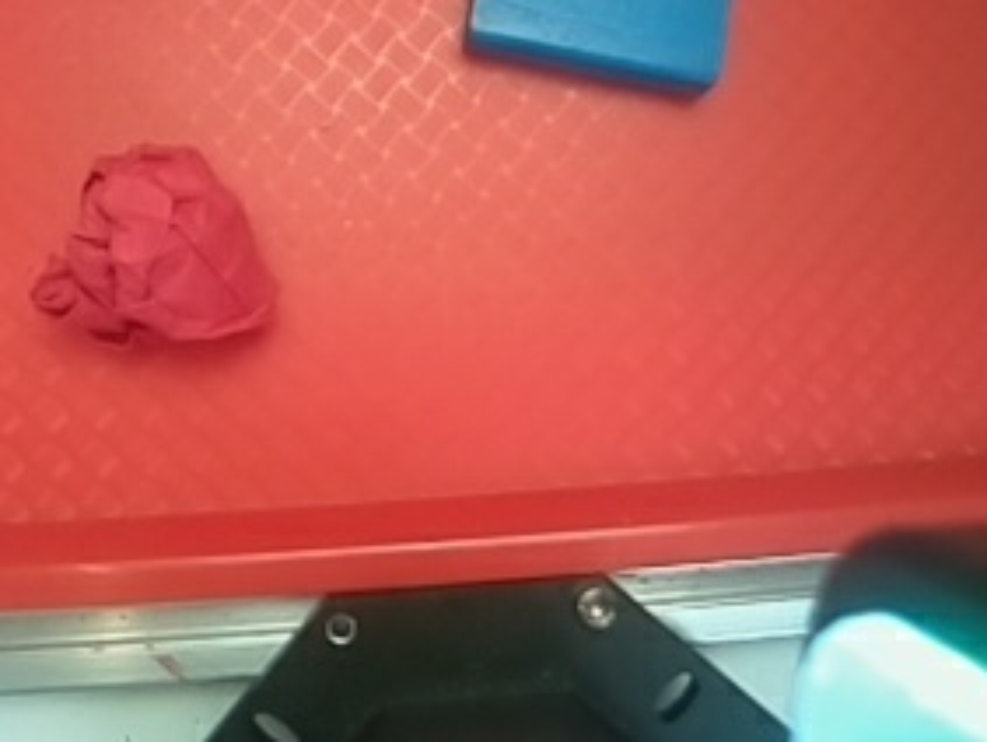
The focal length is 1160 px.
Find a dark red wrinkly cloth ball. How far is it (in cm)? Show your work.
Location: (159, 246)
Endpoints: (64, 246), (257, 246)
Size in pixels = 257 − 64 = 193 px
Real size ≈ 4.1 cm
Distance from the camera = focal length × real size / size in pixels = 1160 × 4.1 / 193 = 24.6 cm
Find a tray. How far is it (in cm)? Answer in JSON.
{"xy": [379, 519], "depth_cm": 26.7}
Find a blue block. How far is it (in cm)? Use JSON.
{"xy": [603, 1], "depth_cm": 26.9}
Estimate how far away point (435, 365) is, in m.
0.275
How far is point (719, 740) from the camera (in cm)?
24.9
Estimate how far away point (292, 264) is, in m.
0.277
